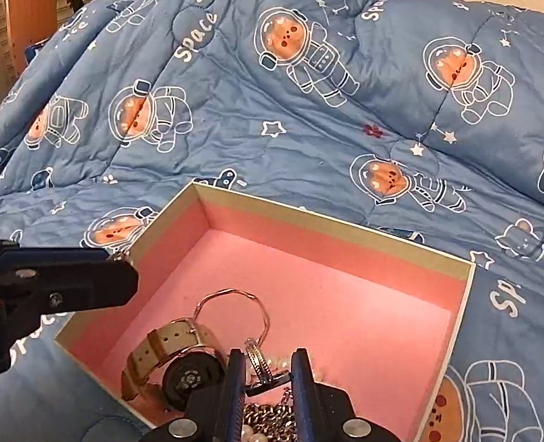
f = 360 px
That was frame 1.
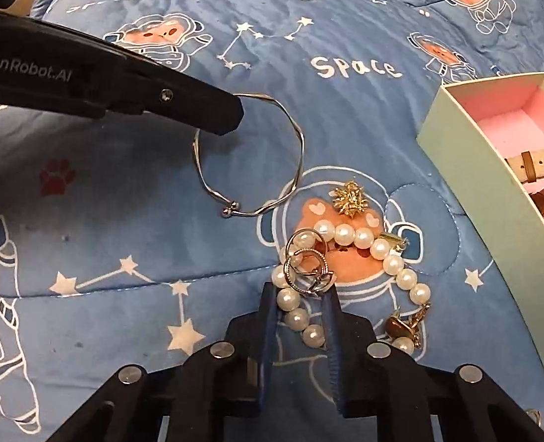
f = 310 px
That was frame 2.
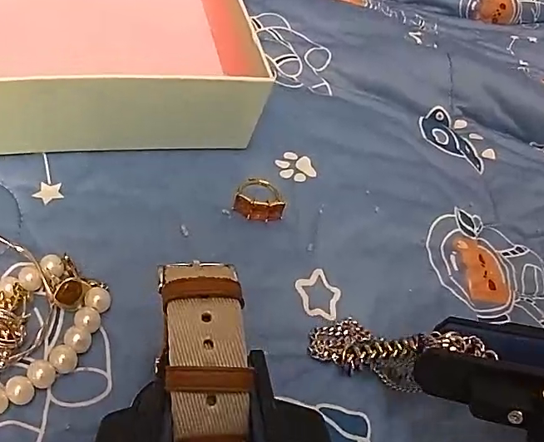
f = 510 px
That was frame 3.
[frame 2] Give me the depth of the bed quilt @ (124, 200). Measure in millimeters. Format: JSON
{"estimate_mm": 123}
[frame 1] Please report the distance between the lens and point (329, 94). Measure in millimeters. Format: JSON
{"estimate_mm": 379}
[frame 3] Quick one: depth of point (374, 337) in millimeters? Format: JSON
{"estimate_mm": 205}
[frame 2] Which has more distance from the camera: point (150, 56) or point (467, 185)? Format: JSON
{"estimate": "point (150, 56)"}
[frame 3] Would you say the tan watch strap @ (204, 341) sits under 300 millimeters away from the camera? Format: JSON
{"estimate": true}
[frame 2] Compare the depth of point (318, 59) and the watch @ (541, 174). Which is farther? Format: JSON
{"estimate": "point (318, 59)"}
